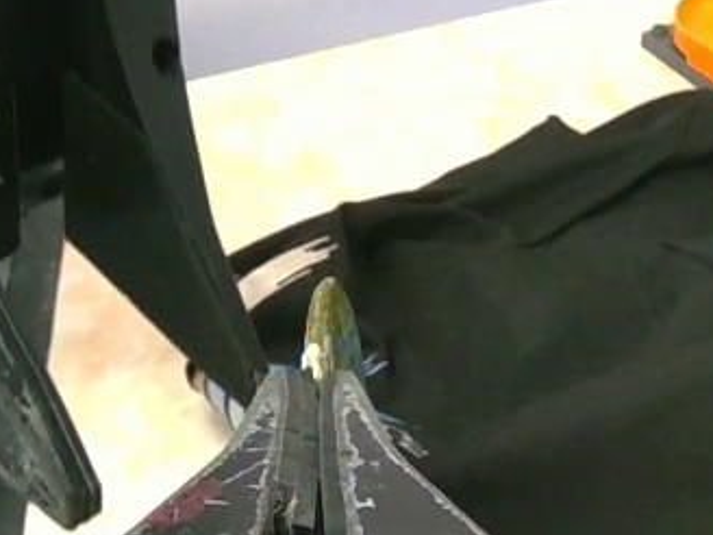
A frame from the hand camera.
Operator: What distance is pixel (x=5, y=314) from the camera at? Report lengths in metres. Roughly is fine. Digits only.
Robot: 0.18
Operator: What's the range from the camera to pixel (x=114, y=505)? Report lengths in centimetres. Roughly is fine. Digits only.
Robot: 38
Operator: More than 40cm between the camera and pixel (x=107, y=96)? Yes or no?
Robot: No.
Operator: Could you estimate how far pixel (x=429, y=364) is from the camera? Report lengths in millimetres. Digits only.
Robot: 397
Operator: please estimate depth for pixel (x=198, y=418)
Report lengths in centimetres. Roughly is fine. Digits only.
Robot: 41
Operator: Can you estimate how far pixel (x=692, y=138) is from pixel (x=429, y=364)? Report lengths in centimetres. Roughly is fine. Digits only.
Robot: 17
